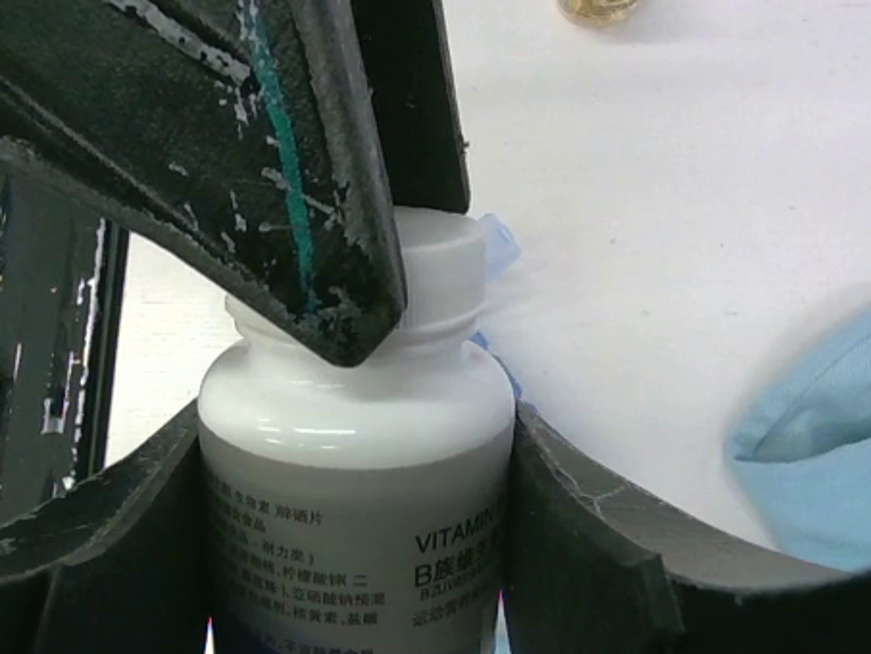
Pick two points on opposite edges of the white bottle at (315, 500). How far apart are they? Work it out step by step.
Actual size ~ 4.4 cm
Edge pixels: (209, 507), (504, 488)
Apparent size = sqrt((504 - 209)**2 + (507 - 488)**2) = 296 px
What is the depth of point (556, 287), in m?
0.399
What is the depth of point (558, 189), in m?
0.416
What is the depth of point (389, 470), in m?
0.097
